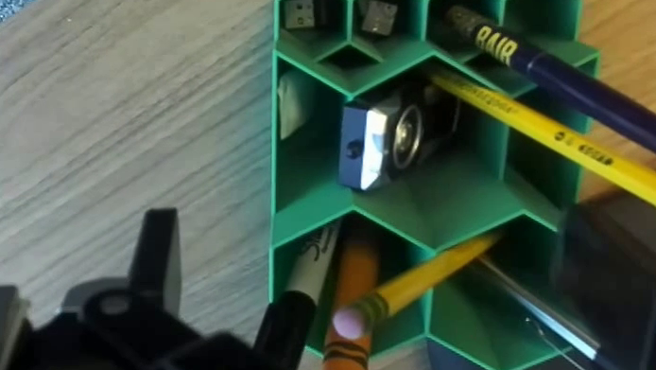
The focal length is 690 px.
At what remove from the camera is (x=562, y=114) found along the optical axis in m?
0.24

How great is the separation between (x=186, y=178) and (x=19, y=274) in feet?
0.32

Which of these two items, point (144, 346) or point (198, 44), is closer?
point (144, 346)

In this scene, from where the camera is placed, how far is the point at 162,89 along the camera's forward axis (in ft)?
0.95

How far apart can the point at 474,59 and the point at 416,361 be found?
0.509 ft

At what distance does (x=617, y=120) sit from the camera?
0.20m

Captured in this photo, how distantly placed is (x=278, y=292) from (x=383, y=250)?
0.156 ft

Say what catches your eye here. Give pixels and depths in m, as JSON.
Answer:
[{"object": "silver pen", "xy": [543, 314], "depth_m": 0.235}, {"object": "black-capped marker", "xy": [293, 317], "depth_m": 0.226}, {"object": "dark blue pen", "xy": [595, 96], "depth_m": 0.201}, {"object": "orange stick", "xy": [344, 362], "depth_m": 0.223}]

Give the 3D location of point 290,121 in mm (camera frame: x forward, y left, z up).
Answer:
(258, 14, 24)

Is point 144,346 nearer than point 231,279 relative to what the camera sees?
Yes

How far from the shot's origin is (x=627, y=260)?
14.1 centimetres

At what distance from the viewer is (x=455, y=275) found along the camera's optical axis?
264mm

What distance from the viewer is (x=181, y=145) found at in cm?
30.0

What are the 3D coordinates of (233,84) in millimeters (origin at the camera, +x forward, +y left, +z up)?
(291, 40, 43)

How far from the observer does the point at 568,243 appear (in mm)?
163

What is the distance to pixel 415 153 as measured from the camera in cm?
25.0

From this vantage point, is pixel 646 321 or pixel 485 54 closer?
pixel 646 321

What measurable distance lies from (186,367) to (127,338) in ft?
0.06
